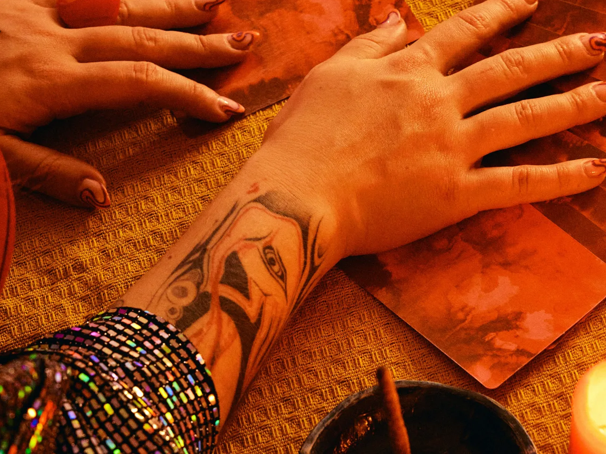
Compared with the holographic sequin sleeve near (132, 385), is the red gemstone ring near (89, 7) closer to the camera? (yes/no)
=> no
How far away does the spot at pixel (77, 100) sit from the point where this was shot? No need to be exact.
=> 52 cm
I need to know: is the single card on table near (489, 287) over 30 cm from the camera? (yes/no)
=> yes
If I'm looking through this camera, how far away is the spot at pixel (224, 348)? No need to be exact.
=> 44 cm
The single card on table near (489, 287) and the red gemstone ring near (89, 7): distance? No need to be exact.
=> 27 cm
